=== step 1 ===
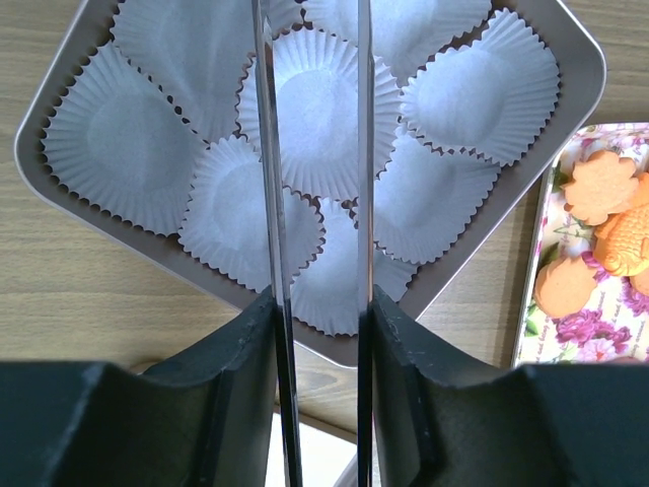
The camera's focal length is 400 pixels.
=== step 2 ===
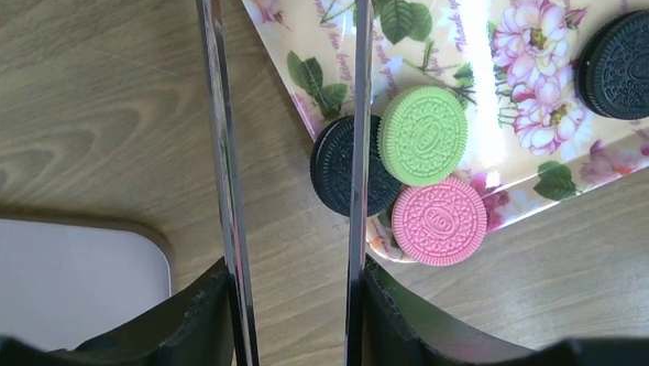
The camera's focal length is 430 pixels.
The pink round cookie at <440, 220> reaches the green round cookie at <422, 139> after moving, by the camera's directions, 0.01m left, 0.04m up and 0.02m back.
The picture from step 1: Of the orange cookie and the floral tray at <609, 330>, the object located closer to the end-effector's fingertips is the orange cookie.
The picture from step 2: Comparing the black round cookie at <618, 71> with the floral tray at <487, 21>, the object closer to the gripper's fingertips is the floral tray.
